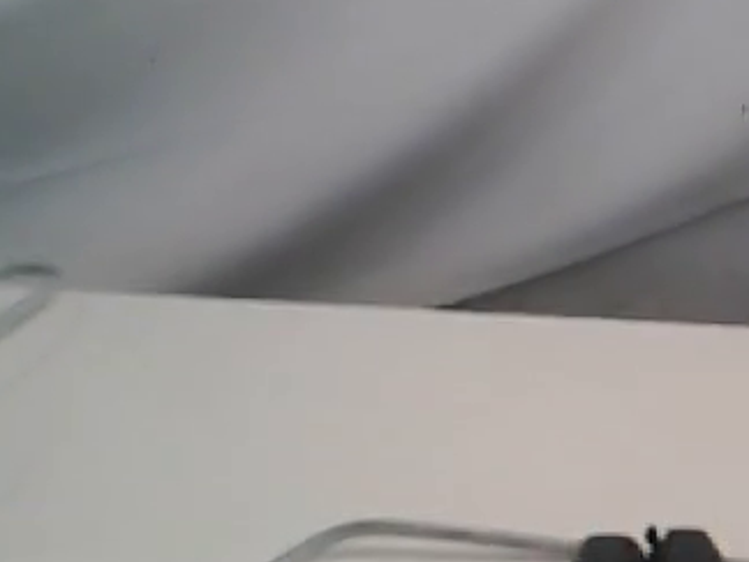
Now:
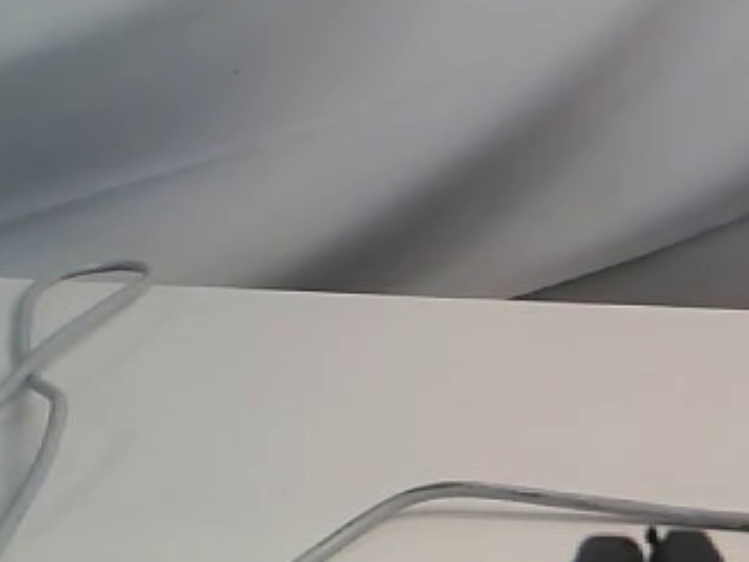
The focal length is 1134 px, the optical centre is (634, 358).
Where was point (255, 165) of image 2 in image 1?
[178, 161]
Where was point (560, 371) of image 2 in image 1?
[496, 391]
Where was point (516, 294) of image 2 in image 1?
[447, 303]
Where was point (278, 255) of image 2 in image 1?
[203, 255]
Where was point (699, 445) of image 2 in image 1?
[639, 474]
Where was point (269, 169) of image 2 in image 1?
[193, 166]
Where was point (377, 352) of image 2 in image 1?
[303, 370]
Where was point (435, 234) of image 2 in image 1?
[370, 234]
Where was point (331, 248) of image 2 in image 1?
[260, 248]
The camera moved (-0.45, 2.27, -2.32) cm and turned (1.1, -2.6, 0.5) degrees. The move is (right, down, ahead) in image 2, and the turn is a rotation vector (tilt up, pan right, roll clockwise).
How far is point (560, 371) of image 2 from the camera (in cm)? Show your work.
Match in image 1: (496, 391)
Lens distortion: small
Without the rotation = (496, 391) rotated by (-1.1, 2.6, -0.5) degrees = (548, 414)
Parallax in y = 414 − 371 = 43 px
Pixels from centre = 414 − 358 = 56 px
Depth = (focal length × move down − pixels from centre × move ahead) / parallax = (1134 × 2.27 − 56 × (-2.32)) / 43 = (2574.18 − (-129.92)) / 43 = 2704.1 / 43 = 62.9 cm
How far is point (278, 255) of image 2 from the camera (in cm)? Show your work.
Match in image 1: (203, 255)
Lens distortion: small
Without the rotation = (203, 255) rotated by (-1.1, 2.6, -0.5) degrees = (261, 282)
Parallax in y = 282 − 255 = 27 px
Pixels from centre = 282 − 358 = -76 px
Depth = (focal length × move down − pixels from centre × move ahead) / parallax = (1134 × 2.27 − (-76) × (-2.32)) / 27 = (2574.18 − 176.32) / 27 = 2397.86 / 27 = 88.8 cm
